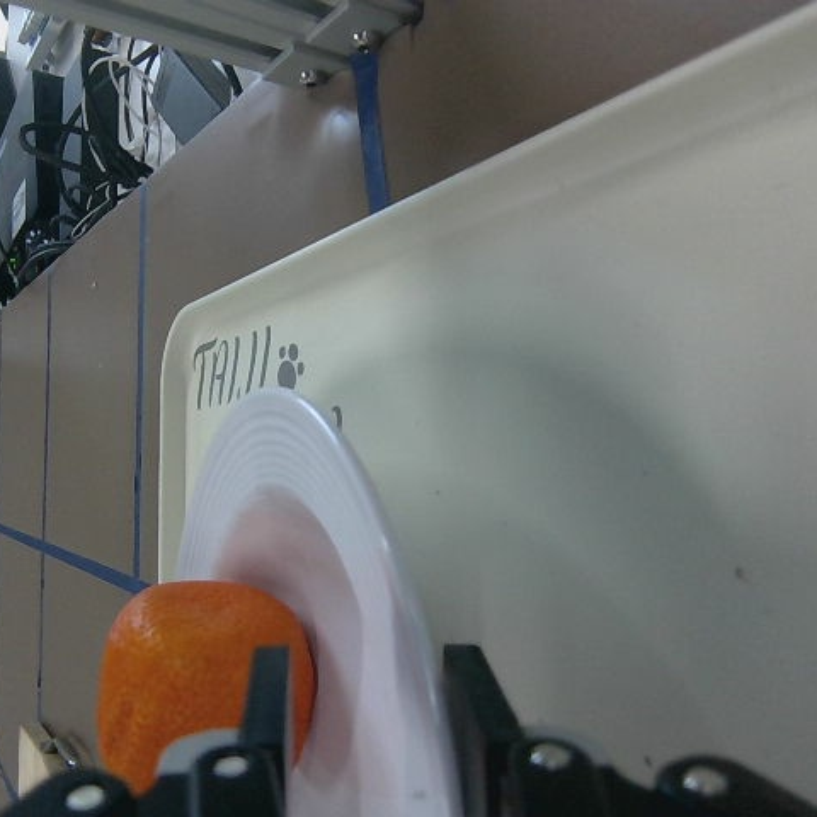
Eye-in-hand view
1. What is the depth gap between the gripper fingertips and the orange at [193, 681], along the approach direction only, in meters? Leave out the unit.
0.044
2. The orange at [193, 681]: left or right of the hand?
left
